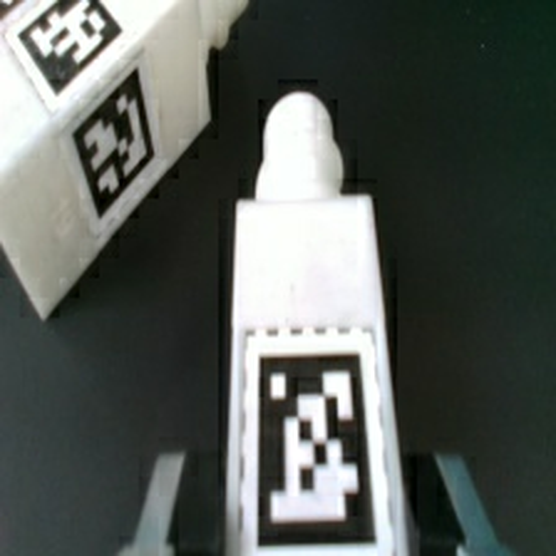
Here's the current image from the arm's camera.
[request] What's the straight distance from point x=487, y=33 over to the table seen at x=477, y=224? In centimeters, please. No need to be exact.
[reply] Measured point to point, point x=487, y=33 and the table seen at x=477, y=224 are 6 cm apart.
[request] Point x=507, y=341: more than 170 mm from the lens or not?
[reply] no
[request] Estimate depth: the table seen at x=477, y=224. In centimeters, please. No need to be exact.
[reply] The depth of the table seen at x=477, y=224 is 13 cm.
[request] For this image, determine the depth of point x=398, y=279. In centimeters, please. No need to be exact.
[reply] In camera coordinates, point x=398, y=279 has a depth of 12 cm.
